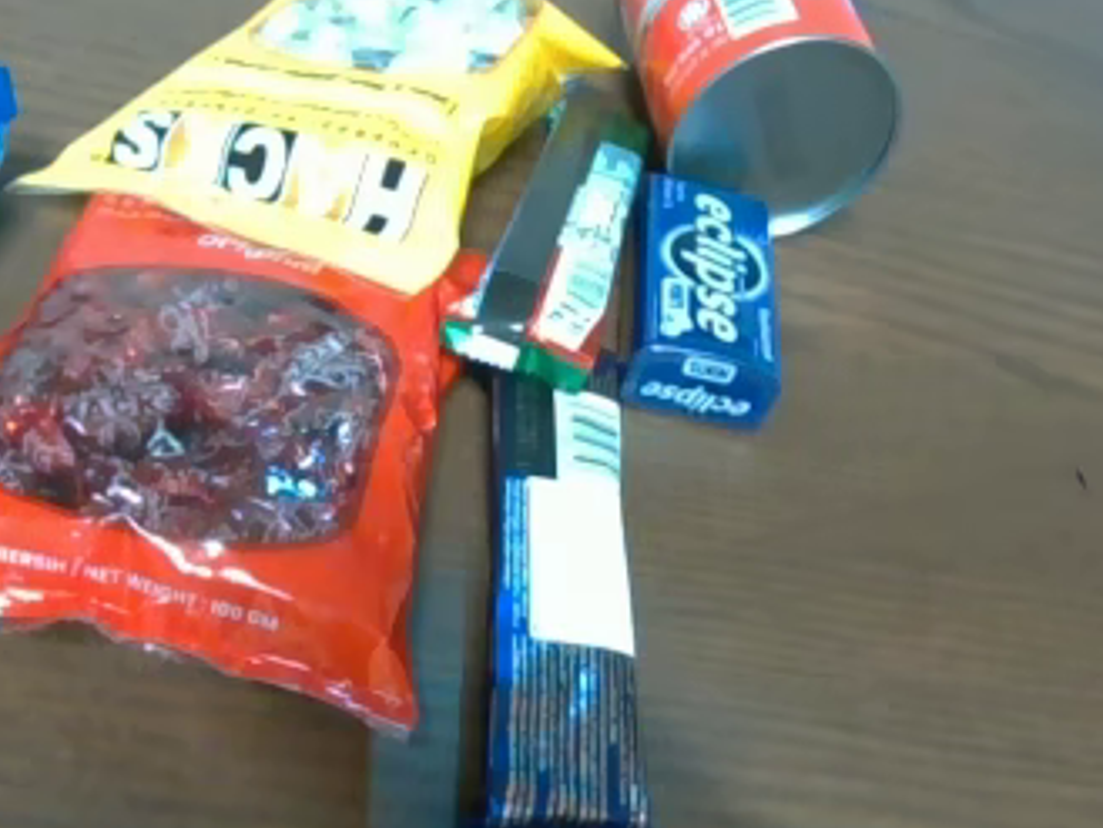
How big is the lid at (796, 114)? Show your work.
Real span: about 4.8 cm
Edges: (749, 192), (842, 41)
Apparent span = sqrt((842 - 749)^2 + (192 - 41)^2) = 177 px
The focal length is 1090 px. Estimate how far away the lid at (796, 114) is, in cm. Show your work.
Distance = focal length * real span / apparent span = 1090 * 4.8 / 177 = 29.6 cm
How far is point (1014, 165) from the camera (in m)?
0.402
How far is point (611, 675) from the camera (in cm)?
22.1
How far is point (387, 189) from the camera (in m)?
0.273
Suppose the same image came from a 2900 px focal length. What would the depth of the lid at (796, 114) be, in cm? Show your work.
Distance = focal length * real span / apparent span = 2900 * 4.8 / 177 = 78.6 cm
